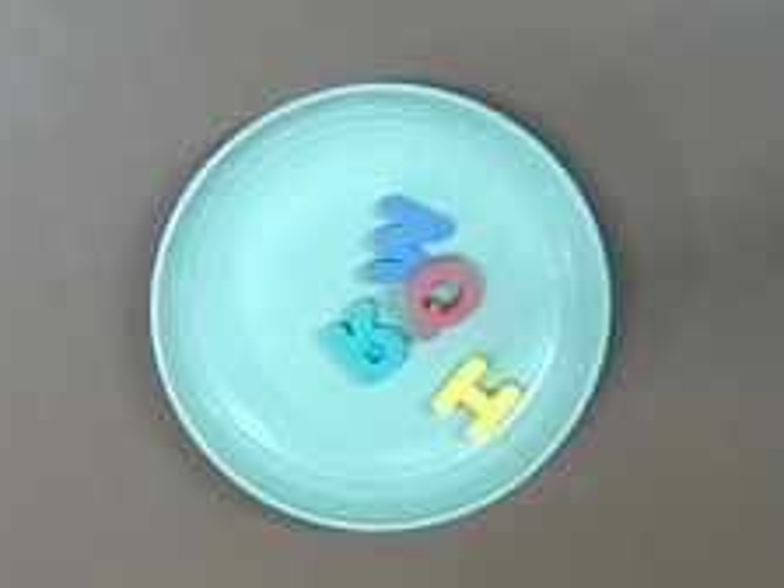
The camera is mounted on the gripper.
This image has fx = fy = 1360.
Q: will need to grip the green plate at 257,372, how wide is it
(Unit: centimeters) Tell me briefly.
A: The green plate at 257,372 is approximately 20.1 centimeters in width.
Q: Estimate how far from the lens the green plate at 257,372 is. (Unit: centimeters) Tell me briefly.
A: The green plate at 257,372 sits 62.3 centimeters from the camera.
